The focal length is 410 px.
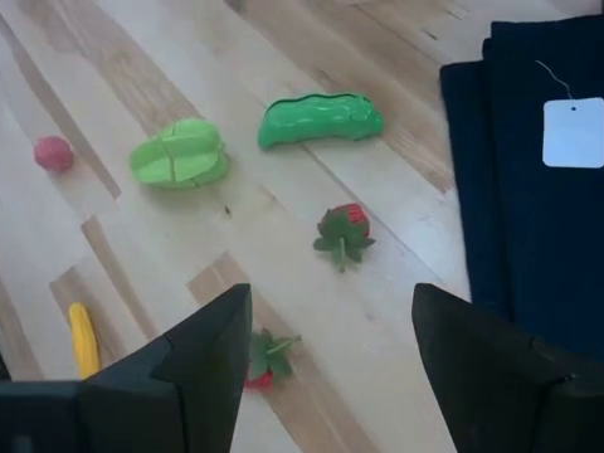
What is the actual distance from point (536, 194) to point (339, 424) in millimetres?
190

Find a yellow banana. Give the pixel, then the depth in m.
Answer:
(82, 339), 0.280 m

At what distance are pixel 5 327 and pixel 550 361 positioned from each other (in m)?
0.362

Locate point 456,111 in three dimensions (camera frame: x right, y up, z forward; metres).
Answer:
(0.111, 0.083, 0.298)

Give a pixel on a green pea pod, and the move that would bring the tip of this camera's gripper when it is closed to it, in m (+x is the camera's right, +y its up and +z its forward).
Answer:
[315, 121], offset (0.001, 0.094, 0.186)

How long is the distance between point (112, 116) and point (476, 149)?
302 millimetres

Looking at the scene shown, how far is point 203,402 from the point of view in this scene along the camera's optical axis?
0.067 metres

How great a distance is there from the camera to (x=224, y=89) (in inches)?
13.76

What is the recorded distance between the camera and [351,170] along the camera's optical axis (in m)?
0.302

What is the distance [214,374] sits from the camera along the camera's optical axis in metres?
0.073

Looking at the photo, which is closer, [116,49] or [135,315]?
[135,315]

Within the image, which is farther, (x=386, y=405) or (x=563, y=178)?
(x=563, y=178)

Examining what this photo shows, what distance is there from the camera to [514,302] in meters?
0.244

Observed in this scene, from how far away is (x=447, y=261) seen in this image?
0.879 ft

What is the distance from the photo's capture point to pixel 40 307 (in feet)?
1.005

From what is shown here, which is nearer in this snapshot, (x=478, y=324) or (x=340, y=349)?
(x=478, y=324)

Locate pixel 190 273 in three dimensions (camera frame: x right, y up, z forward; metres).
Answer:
(-0.081, -0.034, 0.295)

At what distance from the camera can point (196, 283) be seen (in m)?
0.292

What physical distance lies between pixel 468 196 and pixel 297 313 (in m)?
0.139
